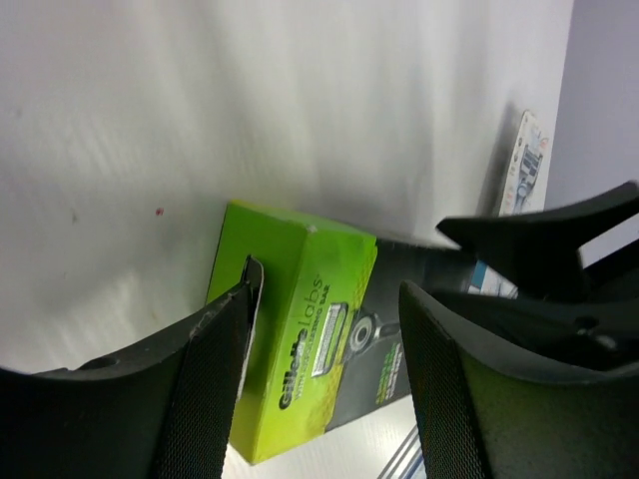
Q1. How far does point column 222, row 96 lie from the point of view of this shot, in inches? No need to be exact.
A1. 6 inches

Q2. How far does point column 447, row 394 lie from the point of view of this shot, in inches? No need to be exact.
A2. 3 inches

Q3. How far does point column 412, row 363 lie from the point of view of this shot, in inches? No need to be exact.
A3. 5 inches

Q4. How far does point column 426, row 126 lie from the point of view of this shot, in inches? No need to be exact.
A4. 11 inches

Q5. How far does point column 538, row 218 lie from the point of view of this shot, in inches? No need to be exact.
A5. 10 inches

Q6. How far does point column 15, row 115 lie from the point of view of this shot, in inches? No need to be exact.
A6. 4 inches

